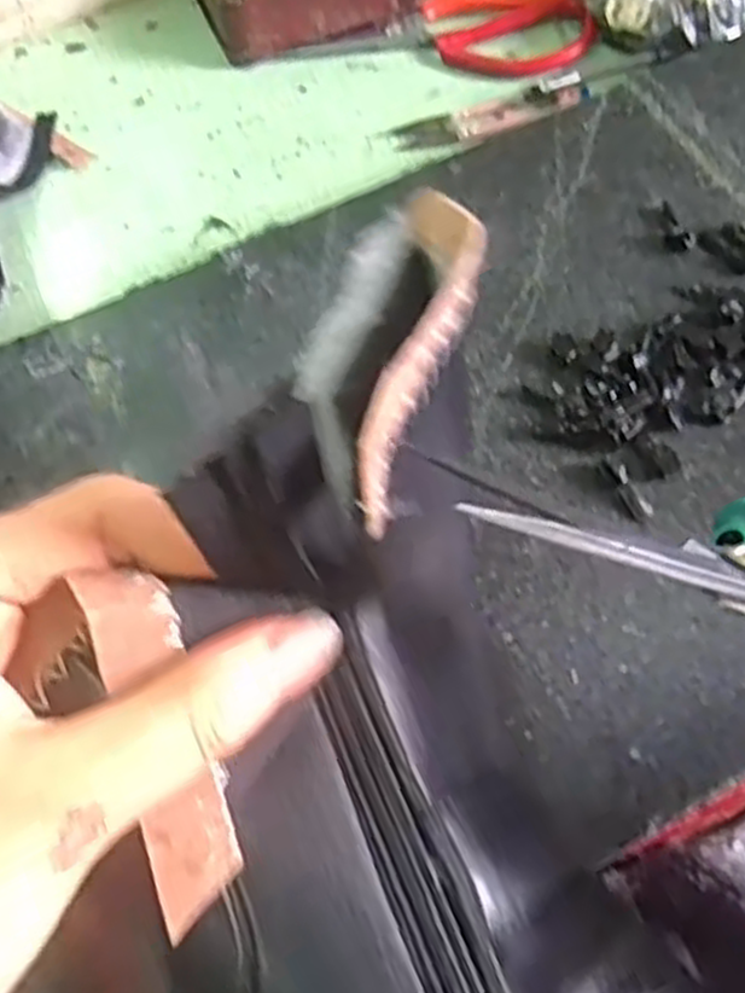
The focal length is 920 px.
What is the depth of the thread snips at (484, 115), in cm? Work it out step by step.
Endpoints: (396, 149), (586, 88)
True size ~ 10.7 cm
Size in the image = sqrt((586 - 396)**2 + (149 - 88)**2) = 200 px
Distance = focal length * true size / size in the image = 920 * 10.7 / 200 = 49.2 cm
